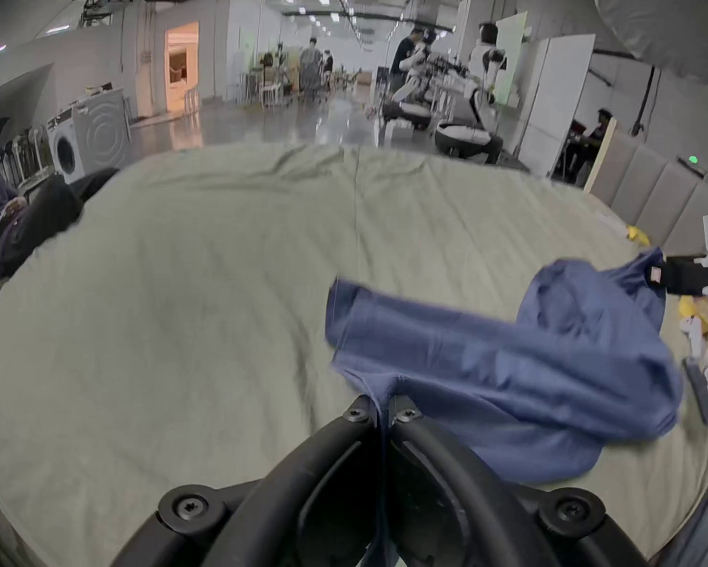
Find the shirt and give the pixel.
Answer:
[493,373]

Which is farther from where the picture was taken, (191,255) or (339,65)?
(339,65)

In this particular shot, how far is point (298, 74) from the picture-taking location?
447.6cm

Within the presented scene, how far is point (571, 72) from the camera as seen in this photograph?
4.876 feet

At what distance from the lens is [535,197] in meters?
0.686

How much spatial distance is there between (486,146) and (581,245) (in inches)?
91.05

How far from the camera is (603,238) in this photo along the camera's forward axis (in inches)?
21.92

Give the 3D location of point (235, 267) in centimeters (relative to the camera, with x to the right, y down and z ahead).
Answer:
(-16.8, -2.2, 36.3)

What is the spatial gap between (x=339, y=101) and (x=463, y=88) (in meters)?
3.654

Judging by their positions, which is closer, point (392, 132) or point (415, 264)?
point (415, 264)

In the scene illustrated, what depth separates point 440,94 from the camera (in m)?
3.165

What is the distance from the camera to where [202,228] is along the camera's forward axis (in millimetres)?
430

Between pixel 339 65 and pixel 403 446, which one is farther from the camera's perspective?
pixel 339 65

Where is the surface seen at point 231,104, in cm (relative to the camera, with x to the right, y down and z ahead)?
(-277.2, -383.5, 471.7)

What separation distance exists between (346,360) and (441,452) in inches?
7.91

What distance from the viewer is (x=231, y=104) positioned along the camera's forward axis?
4.749m

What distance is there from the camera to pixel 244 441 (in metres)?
0.203

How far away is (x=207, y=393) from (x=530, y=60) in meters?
4.271
